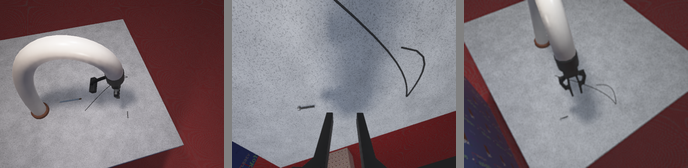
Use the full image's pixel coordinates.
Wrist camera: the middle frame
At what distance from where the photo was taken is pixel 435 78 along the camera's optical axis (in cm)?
24.0

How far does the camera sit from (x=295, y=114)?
9.25 inches

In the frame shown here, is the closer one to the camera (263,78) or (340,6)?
(340,6)

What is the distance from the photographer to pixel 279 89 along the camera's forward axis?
198 millimetres

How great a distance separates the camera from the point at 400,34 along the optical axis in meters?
0.176

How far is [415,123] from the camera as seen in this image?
32.5 cm

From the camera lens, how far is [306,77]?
192 mm

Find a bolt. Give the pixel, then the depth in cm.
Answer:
(304, 107), 22.2 cm

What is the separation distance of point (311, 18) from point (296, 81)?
0.108m

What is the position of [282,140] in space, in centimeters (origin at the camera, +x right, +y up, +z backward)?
(-16.5, -15.1, -27.7)

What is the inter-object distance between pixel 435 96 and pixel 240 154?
2.184 ft

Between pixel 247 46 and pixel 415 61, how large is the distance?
29.4cm

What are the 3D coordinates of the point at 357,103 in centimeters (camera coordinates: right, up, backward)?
(3.3, -4.8, -24.6)

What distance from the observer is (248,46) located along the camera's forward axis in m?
0.153

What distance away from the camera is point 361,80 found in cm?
21.4

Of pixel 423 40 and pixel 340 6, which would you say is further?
pixel 423 40

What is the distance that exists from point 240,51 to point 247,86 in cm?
6.3
